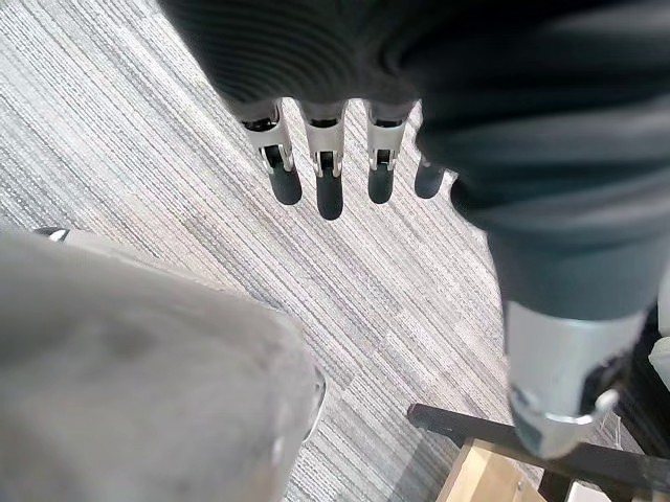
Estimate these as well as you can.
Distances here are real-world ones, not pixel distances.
Straight-line distance, pixel 365,96 to pixel 602,390? Answer: Around 8.4 centimetres.
Which is nearer to the camera, would you say: pixel 576,151 or pixel 314,96? Answer: Pixel 576,151.
Give me the depth of pixel 602,390. Answer: Somewhere near 6.2 centimetres.
How far is it from pixel 571,374 over to pixel 230,67? Answer: Approximately 9.8 centimetres.
Camera-to-pixel 365,96 range? Answer: Estimated at 8.1 centimetres.
the depth at pixel 571,374? Answer: Its depth is about 6.3 centimetres.
how far away is pixel 230,67 from the camera in this shot Answer: Maybe 7.1 centimetres.
What depth would a depth sensor at the camera report for pixel 529,369? Answer: It's 7.0 centimetres away.
